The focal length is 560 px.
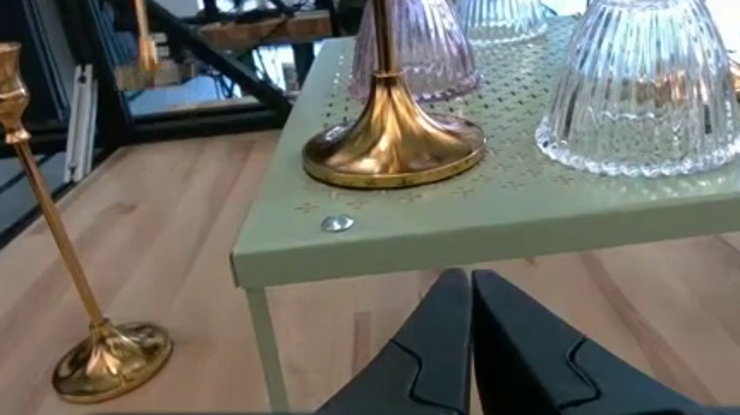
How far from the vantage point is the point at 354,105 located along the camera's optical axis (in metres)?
0.267

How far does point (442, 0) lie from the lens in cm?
26.6

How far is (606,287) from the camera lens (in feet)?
1.176

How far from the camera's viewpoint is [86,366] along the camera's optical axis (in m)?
0.348

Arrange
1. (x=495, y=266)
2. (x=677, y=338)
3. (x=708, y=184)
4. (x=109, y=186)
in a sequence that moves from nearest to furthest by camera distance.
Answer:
(x=708, y=184), (x=677, y=338), (x=495, y=266), (x=109, y=186)

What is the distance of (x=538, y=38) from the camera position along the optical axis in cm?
36.3

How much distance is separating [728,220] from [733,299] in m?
0.229

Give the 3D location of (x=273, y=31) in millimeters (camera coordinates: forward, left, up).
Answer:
(1689, 280, 521)

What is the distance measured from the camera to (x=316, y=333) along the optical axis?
1.186 ft

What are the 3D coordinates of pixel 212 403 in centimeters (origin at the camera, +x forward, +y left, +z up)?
(32.0, 8.7, -10.9)

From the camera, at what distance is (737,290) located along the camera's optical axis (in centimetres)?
33.5

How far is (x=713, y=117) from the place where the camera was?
159mm

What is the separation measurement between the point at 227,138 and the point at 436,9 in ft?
1.738

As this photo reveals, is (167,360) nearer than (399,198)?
No

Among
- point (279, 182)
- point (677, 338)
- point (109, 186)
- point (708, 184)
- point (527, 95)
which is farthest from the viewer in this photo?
point (109, 186)

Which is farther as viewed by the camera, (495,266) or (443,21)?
(495,266)

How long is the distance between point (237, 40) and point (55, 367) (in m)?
1.471

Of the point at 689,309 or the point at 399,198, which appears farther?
the point at 689,309

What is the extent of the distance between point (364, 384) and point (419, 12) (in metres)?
0.225

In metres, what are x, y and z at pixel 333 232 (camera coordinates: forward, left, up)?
(0.158, 0.010, -0.007)

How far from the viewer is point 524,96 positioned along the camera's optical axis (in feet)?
0.818

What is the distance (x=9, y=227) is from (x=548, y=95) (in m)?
0.548

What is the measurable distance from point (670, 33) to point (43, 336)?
0.419 metres
